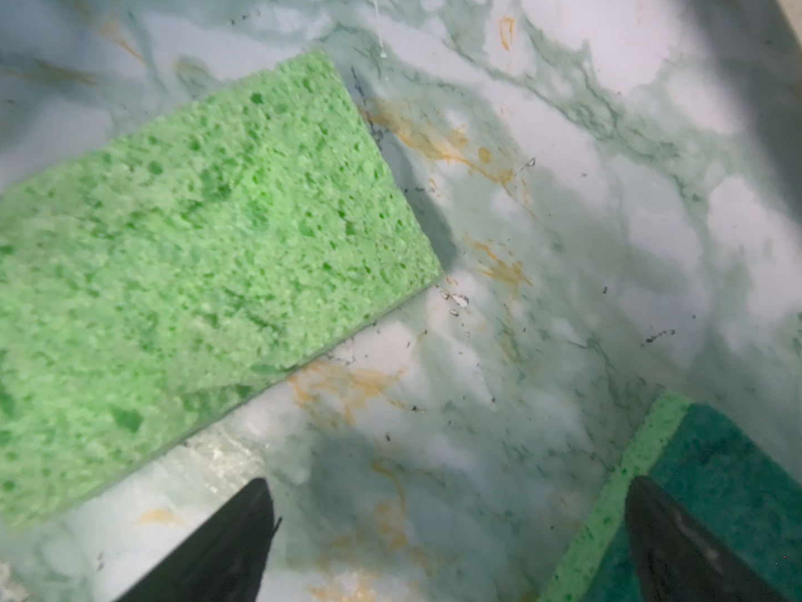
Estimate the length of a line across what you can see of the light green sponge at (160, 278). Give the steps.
True size ≈ 6.9 cm
Edges: (91, 152), (231, 409)
Apparent size = √((231 − 91)² + (409 − 152)²) = 293 px
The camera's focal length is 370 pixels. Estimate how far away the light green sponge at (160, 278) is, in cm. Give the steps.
Distance from the camera = focal length × true size ÷ apparent size = 370 × 6.9 ÷ 293 = 8.7 cm
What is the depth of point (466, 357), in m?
0.125
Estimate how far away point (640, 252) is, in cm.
13.9
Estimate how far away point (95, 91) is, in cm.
11.4
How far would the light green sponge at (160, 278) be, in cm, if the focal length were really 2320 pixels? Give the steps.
Distance from the camera = focal length × true size ÷ apparent size = 2320 × 6.9 ÷ 293 = 54.6 cm
